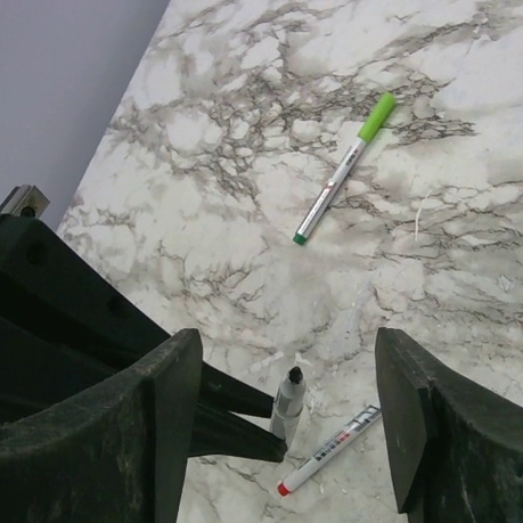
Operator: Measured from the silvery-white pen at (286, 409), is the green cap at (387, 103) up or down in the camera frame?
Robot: Up.
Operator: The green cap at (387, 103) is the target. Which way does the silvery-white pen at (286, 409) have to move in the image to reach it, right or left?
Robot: Right.
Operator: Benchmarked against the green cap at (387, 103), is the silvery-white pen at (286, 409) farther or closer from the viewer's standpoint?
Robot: Closer.
